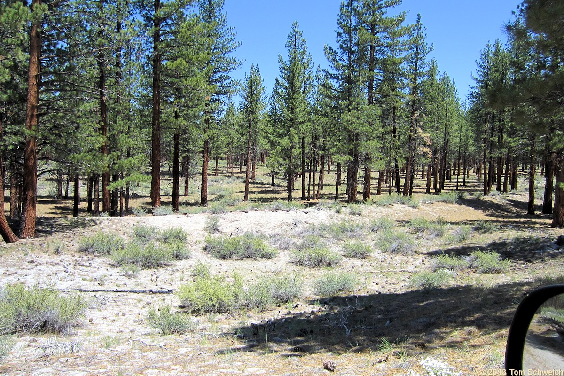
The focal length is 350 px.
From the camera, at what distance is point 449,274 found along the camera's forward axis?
9.44m

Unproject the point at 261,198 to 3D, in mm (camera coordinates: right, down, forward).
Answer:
(-2191, 1108, 36688)

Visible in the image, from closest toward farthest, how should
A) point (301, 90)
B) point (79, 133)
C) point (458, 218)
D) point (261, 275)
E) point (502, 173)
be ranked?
point (261, 275) → point (79, 133) → point (458, 218) → point (301, 90) → point (502, 173)

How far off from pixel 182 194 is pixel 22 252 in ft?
103

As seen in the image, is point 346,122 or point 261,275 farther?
point 346,122

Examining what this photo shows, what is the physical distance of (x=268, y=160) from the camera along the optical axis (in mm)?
33406

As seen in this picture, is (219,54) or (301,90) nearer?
(219,54)

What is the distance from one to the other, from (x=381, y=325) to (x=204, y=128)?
21.5 metres

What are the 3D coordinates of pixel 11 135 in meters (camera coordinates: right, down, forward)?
(-10.64, -2.08, 13.77)

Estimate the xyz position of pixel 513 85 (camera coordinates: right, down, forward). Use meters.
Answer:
(5.35, -2.38, 8.12)

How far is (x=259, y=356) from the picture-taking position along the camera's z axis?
15.6 ft

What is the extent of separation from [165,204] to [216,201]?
4.70 meters

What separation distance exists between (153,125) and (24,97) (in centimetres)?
503

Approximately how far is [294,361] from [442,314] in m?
2.88

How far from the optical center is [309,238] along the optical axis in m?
13.9

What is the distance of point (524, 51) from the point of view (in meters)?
9.33

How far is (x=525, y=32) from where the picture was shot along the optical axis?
26.3 ft

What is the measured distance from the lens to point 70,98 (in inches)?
440

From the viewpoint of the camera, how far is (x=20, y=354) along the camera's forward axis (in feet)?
15.1

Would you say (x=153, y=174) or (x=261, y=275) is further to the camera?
(x=153, y=174)

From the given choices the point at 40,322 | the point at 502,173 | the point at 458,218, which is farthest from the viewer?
the point at 502,173

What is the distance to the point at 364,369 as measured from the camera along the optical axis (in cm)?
408

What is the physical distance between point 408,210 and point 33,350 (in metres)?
21.6
